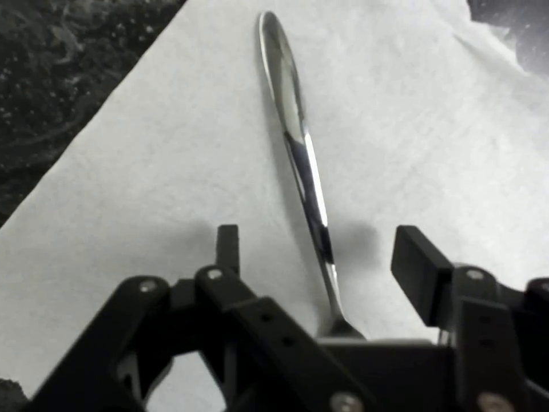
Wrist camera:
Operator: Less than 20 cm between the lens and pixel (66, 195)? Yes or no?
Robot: Yes.
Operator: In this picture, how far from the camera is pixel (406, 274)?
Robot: 16 cm.
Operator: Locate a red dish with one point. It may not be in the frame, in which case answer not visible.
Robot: not visible
